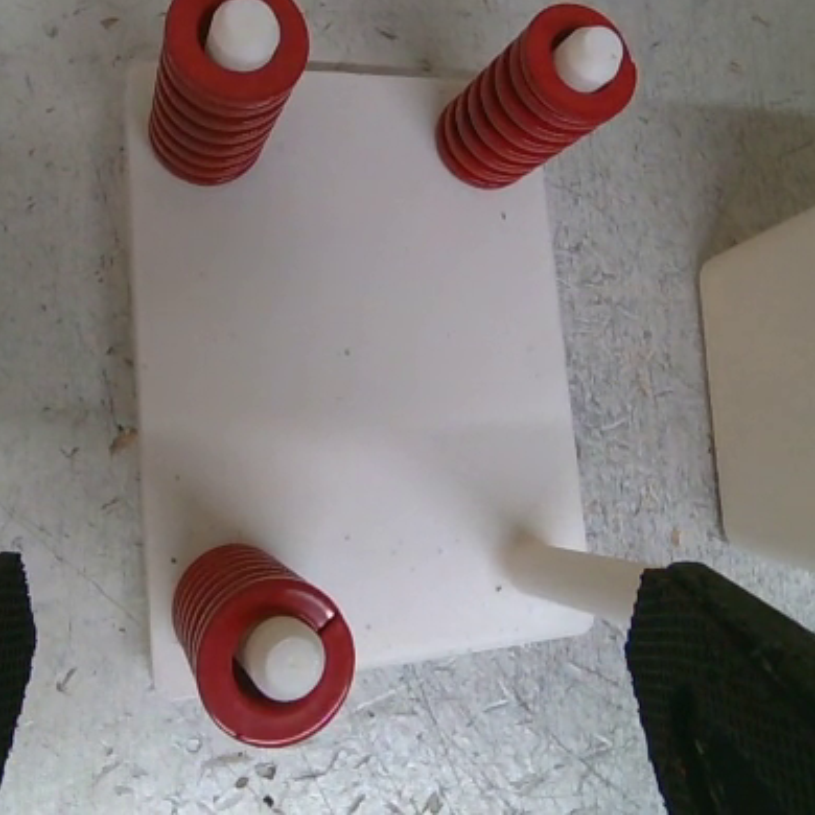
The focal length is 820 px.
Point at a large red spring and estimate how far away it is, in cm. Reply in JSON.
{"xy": [519, 115], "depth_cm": 19.9}
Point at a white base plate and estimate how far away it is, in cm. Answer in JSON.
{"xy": [352, 377], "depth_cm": 21.6}
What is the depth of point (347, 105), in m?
0.230
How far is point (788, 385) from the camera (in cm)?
21.9
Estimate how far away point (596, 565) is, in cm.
18.6
